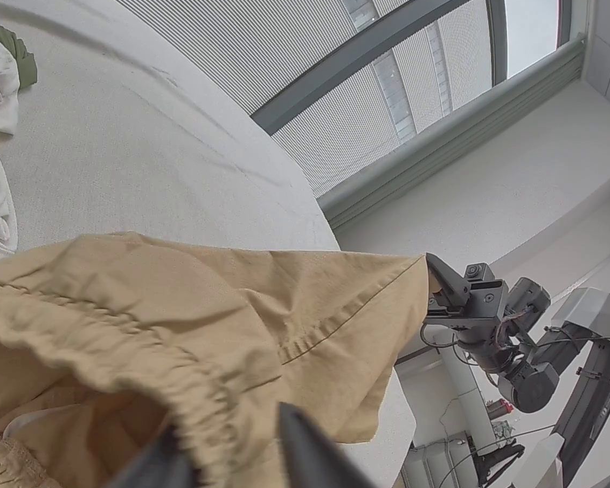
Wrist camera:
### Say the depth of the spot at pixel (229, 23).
Its depth is about 0.98m.

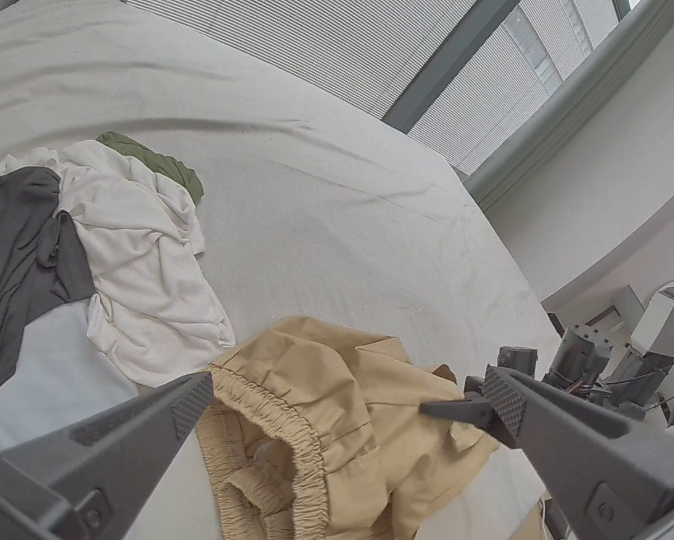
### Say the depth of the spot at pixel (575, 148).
Its depth is about 1.51m.

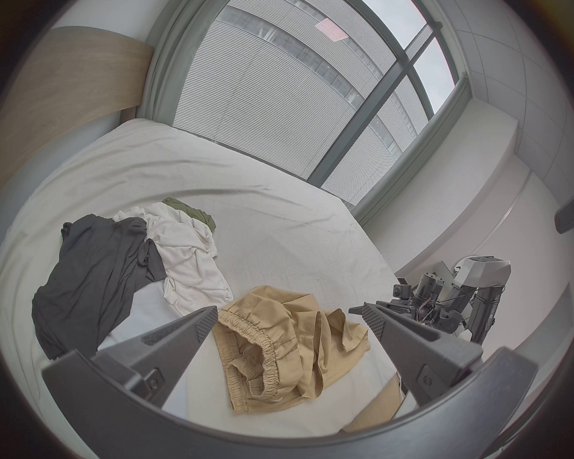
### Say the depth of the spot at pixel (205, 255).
Its depth is about 0.33m.

